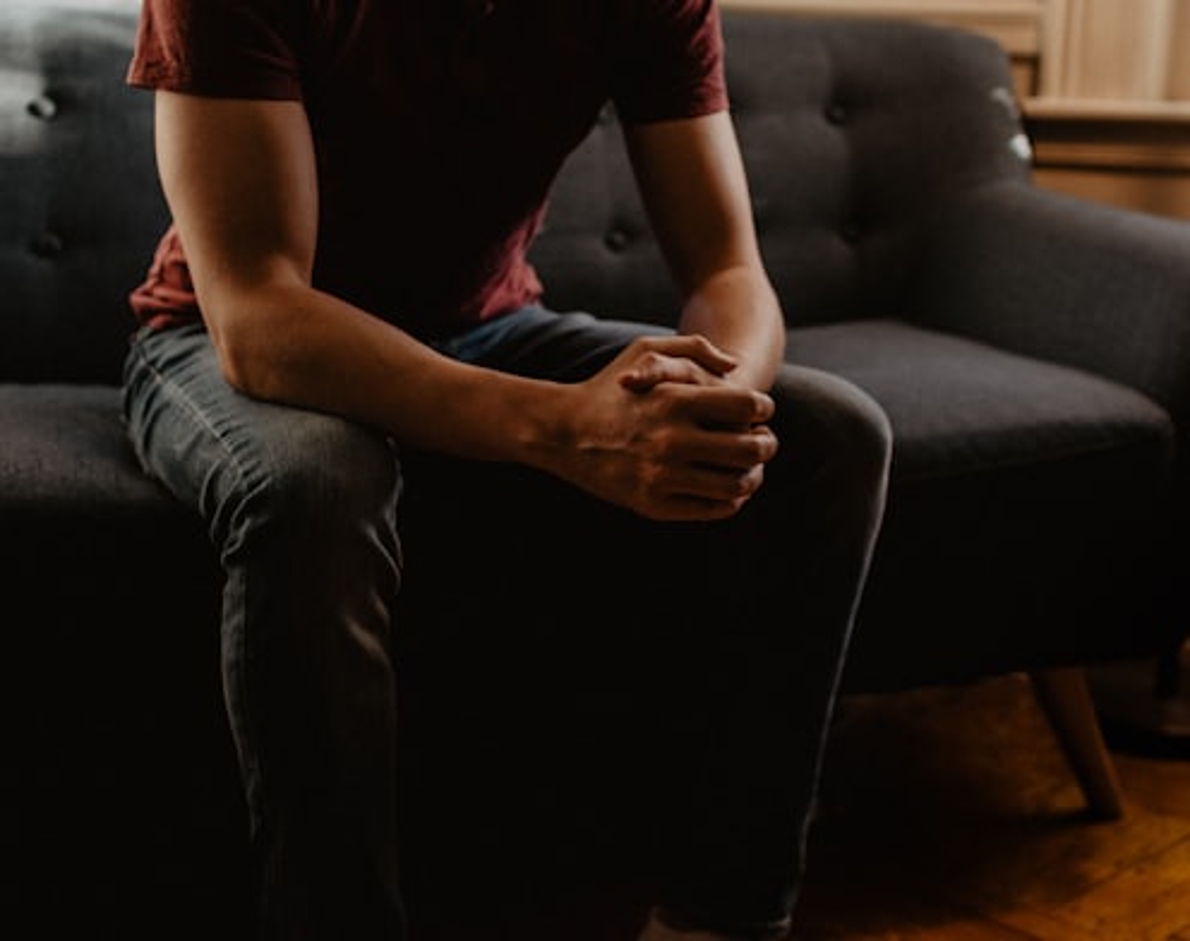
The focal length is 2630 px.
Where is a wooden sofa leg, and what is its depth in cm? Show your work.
Location: (1080, 738)
Endpoints: (1052, 670), (1114, 819)
Span in pixels = √((1114 - 1052)² + (819 - 670)²) = 161 px
Real span ≈ 17.0 cm
Depth = focal length × real span / span in pixels = 2630 × 17.0 / 161 = 277.7 cm
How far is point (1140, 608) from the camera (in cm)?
273.2
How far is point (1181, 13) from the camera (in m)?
3.387
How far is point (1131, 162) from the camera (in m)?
3.433
